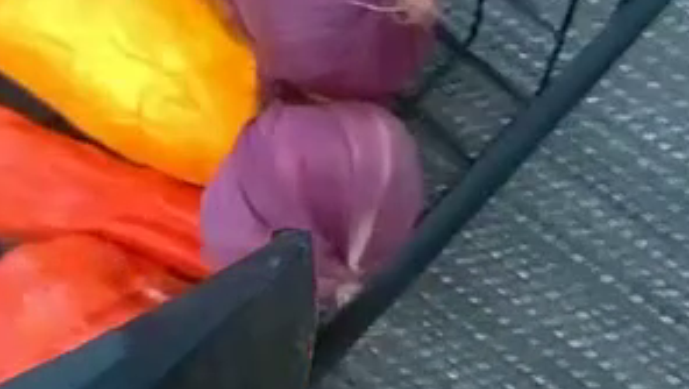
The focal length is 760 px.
1. please estimate depth for the spot at pixel (627, 108)
Round it. Reply in plain English.
The camera is 23 cm from the spot at pixel (627, 108).
2. Which of these is closer to the viewer: the spot at pixel (94, 362) or the spot at pixel (666, 96)? Reply in plain English.
The spot at pixel (94, 362) is the nearer one.
3. Is the distance from the camera to the spot at pixel (294, 317) smaller than the distance from the camera to the spot at pixel (80, 15)? Reply YES or NO.
YES
4. Which object, the spot at pixel (587, 206) or the spot at pixel (26, 324), has more distance to the camera? Reply in plain English.
The spot at pixel (587, 206) lies farther out.
5. Now find how far the spot at pixel (294, 317) is from the spot at pixel (94, 362). Round it. Reply in plain English.
Approximately 3 cm.
6. Can you measure the spot at pixel (587, 206) to the spot at pixel (666, 96)? Round it. Reply in plain English.
I get 4 cm.
